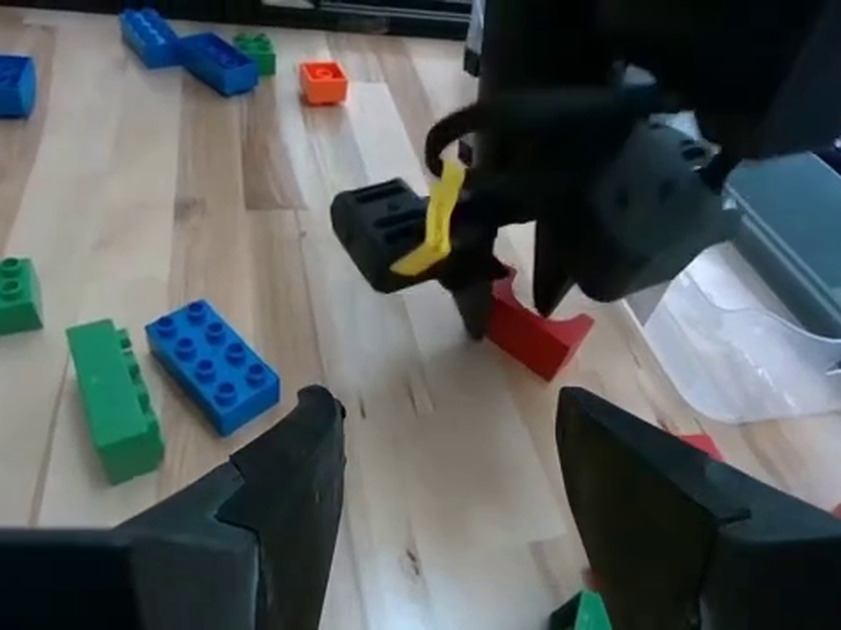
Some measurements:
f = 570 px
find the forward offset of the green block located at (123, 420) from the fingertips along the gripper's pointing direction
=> 10.0 centimeters
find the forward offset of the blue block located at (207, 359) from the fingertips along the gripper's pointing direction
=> 14.0 centimeters
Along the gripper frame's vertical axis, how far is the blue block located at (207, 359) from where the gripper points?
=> 5.2 centimeters down
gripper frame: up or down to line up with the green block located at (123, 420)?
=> down
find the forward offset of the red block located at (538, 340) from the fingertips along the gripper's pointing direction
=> 18.4 centimeters
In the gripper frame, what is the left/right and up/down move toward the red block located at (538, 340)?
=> 6.6 centimeters to the right, 6.0 centimeters down
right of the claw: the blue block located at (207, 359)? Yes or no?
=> no
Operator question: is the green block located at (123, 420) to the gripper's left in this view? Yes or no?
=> yes
